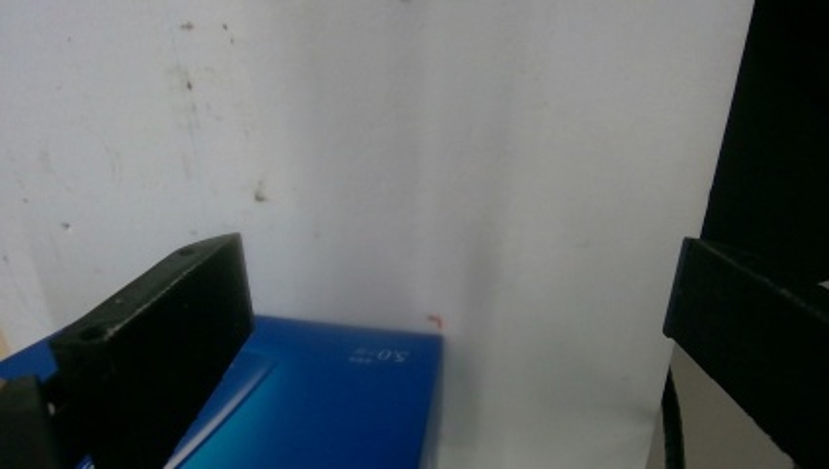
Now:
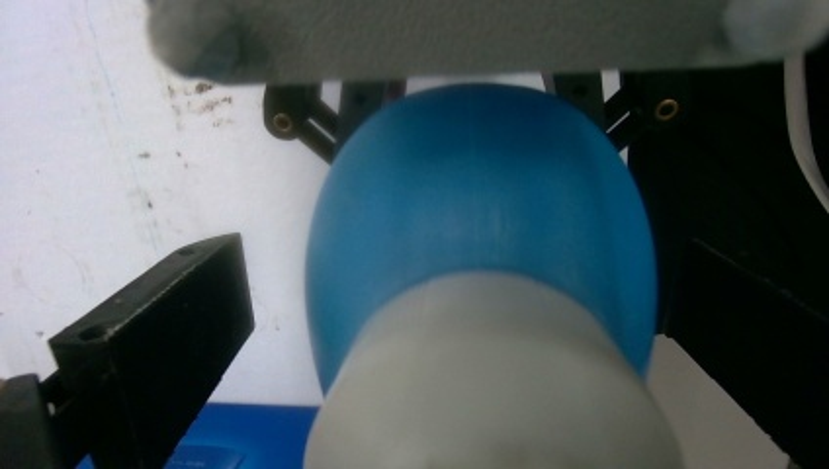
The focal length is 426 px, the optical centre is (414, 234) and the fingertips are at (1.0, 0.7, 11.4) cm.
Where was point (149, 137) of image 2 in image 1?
[193, 5]
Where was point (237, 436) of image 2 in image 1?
[268, 345]
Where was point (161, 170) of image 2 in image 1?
[204, 45]
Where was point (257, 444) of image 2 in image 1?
[288, 354]
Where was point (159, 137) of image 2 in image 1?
[204, 5]
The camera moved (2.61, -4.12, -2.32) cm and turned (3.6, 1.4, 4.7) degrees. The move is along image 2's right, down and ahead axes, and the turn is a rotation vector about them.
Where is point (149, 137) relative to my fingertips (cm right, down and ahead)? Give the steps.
Match in image 1: (193, 5)
Lens distortion: small
Corrected for the turn = (193, 5) rotated by (-3.6, -1.4, -4.7) degrees = (170, 54)
Disparity in y = 54 - 137 = -83 px
Pixels from centre = 54 - 234 = -180 px
Depth = (focal length × move down - pixels from centre × move ahead) / disparity = (426 × (-4.12) - (-180) × (-2.32)) / (-83) = (-1755.12 - 417.6) / (-83) = -2172.72 / (-83) = 26.2 cm
Right of the camera ≈ -16.5 cm
Down from the camera ≈ -6.1 cm
Offset = (right, down, depth) - fingertips = (-16.5, -6.1, 26.2) - (1.0, 0.7, 11.4) = (-17.5, -6.8, 14.8) cm
Between the fingers? no
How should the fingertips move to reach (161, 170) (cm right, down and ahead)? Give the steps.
Match in image 1: (204, 45)
Lens distortion: small
Corrected for the turn = (204, 45) rotated by (-3.6, -1.4, -4.7) degrees = (183, 92)
Disparity in y = 92 - 170 = -78 px
Pixels from centre = 92 - 234 = -142 px
Depth = (focal length × move down - pixels from centre × move ahead) / disparity = (426 × (-4.12) - (-142) × (-2.32)) / (-78) = (-1755.12 - 329.44) / (-78) = -2084.56 / (-78) = 26.7 cm
Right of the camera ≈ -16.0 cm
Down from the camera ≈ -4.1 cm
Offset = (right, down, depth) - fingertips = (-16.0, -4.1, 26.7) - (1.0, 0.7, 11.4) = (-17.0, -4.8, 15.3) cm
Between the fingers? no
